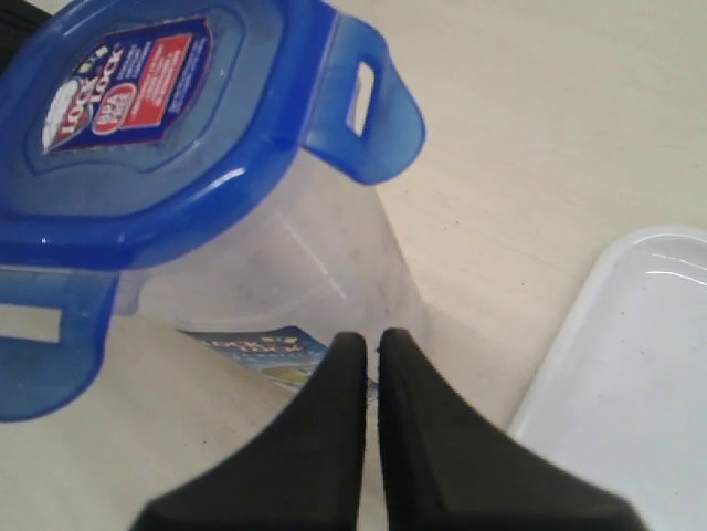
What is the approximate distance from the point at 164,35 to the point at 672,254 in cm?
22.3

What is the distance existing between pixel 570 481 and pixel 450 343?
0.648 ft

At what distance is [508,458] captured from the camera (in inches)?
2.62

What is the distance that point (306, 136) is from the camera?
0.097 metres

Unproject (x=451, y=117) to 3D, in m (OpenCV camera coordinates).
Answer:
(0.059, -0.075, 0.325)

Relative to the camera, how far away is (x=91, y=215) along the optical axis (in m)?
0.099

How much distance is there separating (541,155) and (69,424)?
0.952 ft

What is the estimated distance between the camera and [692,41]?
303mm

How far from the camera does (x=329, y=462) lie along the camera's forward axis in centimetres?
6.5

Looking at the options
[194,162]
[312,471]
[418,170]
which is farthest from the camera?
[418,170]

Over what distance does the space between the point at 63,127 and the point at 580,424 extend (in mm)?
211

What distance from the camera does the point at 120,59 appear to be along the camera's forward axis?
11.8 cm

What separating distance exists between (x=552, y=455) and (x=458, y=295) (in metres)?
0.080

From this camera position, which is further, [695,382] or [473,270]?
[473,270]

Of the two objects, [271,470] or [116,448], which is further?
[116,448]

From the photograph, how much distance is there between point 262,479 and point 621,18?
1.156 ft

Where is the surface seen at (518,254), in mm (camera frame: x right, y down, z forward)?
(82, 6, 268)

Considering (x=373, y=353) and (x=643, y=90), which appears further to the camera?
(x=643, y=90)

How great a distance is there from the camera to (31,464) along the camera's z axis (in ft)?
0.941

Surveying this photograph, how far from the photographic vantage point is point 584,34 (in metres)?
0.328

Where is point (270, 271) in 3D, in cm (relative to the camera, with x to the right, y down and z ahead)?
(-1.9, 0.7, 12.7)

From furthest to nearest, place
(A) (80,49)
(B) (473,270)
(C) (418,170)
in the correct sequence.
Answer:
(C) (418,170) → (B) (473,270) → (A) (80,49)

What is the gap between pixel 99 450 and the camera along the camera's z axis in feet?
0.917
